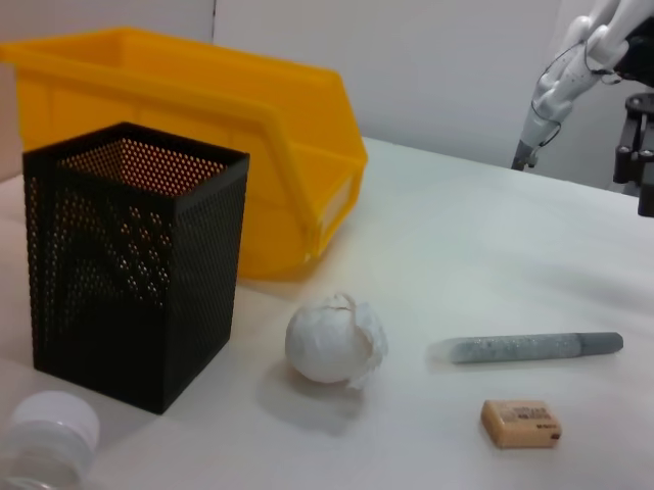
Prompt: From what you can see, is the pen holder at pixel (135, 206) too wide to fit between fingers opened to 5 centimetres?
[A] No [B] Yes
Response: B

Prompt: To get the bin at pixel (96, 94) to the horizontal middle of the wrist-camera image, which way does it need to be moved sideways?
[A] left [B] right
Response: B

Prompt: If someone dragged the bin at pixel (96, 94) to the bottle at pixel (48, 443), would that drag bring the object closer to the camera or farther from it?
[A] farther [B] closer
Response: B

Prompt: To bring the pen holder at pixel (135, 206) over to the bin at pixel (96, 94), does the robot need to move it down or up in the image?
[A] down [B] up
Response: B

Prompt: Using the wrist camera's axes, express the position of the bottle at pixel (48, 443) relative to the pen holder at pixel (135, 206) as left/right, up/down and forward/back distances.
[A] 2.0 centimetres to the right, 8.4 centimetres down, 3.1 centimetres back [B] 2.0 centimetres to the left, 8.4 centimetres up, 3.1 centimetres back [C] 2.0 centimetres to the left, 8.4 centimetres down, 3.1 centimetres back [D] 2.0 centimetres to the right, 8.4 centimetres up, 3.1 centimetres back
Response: C

